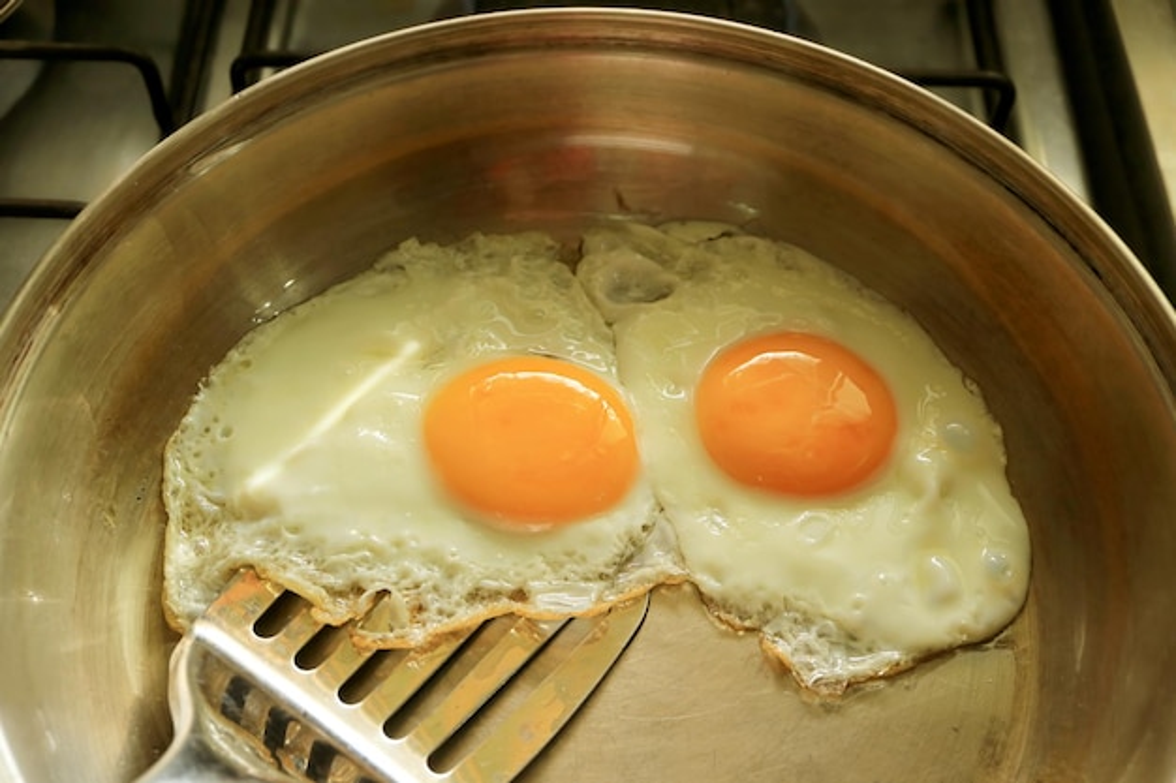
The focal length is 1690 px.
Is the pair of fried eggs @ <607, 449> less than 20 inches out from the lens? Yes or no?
Yes

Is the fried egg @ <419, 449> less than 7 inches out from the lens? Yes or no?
No

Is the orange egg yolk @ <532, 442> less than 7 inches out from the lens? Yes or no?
No

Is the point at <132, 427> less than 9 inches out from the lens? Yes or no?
No

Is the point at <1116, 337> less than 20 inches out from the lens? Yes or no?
Yes

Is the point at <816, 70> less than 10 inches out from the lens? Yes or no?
No

